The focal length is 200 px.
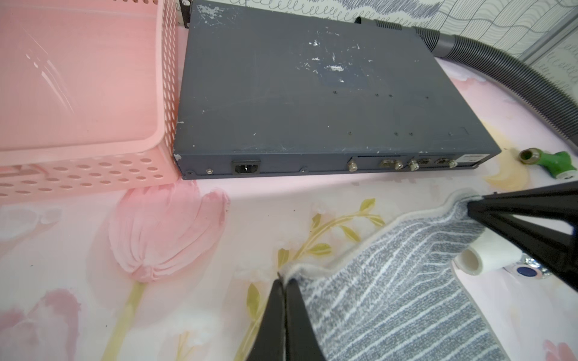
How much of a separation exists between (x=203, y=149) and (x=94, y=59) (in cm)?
24.1

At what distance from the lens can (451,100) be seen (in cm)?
33.3

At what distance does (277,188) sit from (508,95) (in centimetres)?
60.9

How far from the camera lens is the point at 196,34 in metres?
0.286

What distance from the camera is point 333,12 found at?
0.415 metres

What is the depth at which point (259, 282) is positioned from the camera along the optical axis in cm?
20.0

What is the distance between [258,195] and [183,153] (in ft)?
0.298

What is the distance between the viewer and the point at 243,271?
202 mm

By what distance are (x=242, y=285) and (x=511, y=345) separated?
0.294 meters

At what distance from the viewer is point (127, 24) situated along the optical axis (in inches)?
12.90

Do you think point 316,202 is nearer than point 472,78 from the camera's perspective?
Yes

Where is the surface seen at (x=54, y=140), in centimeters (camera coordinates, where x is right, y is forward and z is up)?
(-26.1, 22.7, 3.8)

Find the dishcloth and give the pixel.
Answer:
(391,297)

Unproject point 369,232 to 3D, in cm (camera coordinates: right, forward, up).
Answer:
(10.2, 24.8, -6.4)

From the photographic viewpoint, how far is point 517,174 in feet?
1.145

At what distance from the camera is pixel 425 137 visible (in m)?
0.278

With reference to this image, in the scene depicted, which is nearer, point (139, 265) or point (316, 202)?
point (139, 265)

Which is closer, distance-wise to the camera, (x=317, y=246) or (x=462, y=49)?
(x=317, y=246)
